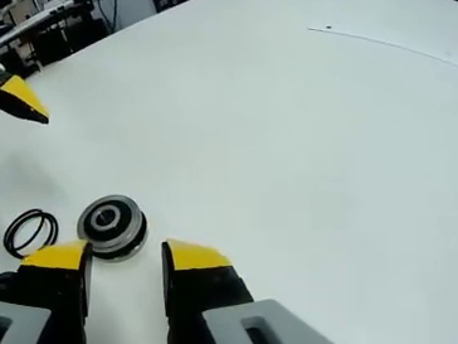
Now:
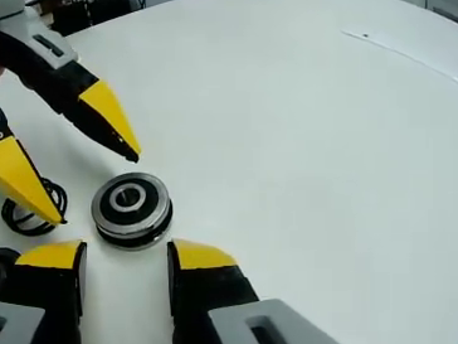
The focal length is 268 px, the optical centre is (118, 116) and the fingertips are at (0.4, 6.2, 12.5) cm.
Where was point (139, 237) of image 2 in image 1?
[119, 249]
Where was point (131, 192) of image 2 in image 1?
[108, 212]
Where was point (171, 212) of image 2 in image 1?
[145, 226]
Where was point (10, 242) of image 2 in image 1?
[14, 266]
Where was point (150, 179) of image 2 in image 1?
[123, 199]
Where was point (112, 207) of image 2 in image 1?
[93, 227]
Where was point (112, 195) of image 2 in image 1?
[93, 217]
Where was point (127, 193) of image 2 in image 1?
[105, 214]
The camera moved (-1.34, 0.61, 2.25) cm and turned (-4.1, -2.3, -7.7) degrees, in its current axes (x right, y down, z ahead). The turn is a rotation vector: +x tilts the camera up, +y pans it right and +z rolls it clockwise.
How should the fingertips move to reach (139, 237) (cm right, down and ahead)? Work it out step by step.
Match in image 1: (119, 249)
Lens distortion: too large to triangulate
Depth ≈ 12.1 cm
Right of the camera ≈ 1.0 cm
Down from the camera ≈ 5.9 cm
From the fingertips = (right, down, depth) - fingertips = (1.0, 5.9, 12.1) - (0.4, 6.2, 12.5) = (0.6, -0.3, -0.4) cm
Would closing now pinch that exact spot? yes
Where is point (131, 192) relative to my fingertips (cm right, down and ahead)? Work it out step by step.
Match in image 1: (108, 212)
Lens distortion: too large to triangulate
Depth ≈ 13.8 cm
Right of the camera = (x - centre x) * depth / focal length = (131 - 118) * 13.8 / 268 = 0.7 cm
Down from the camera = (y - centre y) * depth / focal length = (192 - 116) * 13.8 / 268 = 3.9 cm
From the fingertips = (right, down, depth) - fingertips = (0.7, 3.9, 13.8) - (0.4, 6.2, 12.5) = (0.3, -2.3, 1.3) cm
Would closing now pinch that exact spot? no
